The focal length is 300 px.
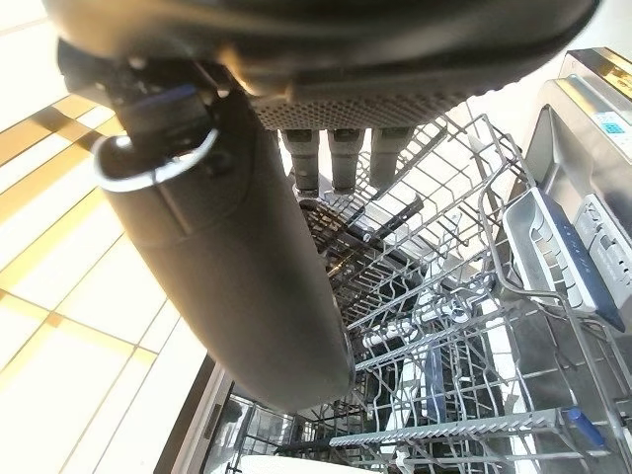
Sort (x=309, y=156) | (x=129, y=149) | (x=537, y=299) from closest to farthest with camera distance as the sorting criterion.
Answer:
(x=129, y=149) < (x=309, y=156) < (x=537, y=299)

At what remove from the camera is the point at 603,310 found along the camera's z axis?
26.0 cm

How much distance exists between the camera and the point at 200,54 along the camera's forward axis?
0.148 feet

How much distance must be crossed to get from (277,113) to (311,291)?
4.4 cm

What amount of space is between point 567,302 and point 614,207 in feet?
0.53

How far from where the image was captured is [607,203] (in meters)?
0.32

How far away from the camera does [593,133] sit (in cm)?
33.0

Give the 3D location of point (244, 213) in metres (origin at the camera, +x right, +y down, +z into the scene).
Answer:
(-0.013, -0.006, 0.056)

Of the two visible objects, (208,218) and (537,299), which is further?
(537,299)

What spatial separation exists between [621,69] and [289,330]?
55.3cm

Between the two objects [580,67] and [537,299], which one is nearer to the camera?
[537,299]

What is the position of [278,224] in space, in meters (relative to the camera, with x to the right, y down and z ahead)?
(-0.008, -0.005, 0.063)

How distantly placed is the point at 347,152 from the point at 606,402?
0.24 metres

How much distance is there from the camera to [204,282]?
0.06m

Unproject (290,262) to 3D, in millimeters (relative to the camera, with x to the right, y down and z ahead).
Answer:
(-6, 3, 67)

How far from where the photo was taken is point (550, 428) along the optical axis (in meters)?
0.21

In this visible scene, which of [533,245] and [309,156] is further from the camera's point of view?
[533,245]

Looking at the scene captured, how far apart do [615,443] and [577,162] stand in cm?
32.4

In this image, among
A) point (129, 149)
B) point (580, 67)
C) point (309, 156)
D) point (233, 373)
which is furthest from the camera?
point (580, 67)

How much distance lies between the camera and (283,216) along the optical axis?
0.209 ft

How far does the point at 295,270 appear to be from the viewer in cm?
6.8

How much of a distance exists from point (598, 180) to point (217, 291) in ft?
1.43

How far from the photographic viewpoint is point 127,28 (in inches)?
1.56
